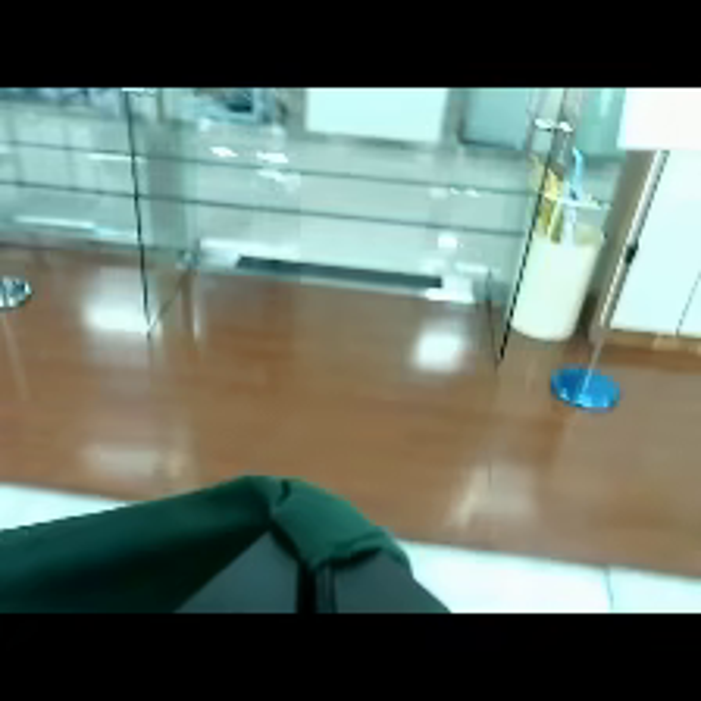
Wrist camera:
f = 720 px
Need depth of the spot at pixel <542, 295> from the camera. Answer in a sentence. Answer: It's 1.31 metres away.
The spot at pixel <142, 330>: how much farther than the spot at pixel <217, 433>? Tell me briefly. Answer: Close to 0.21 metres.
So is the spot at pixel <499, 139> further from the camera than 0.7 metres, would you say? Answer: yes
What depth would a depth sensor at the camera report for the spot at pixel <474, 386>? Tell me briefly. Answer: 1.21 metres from the camera.
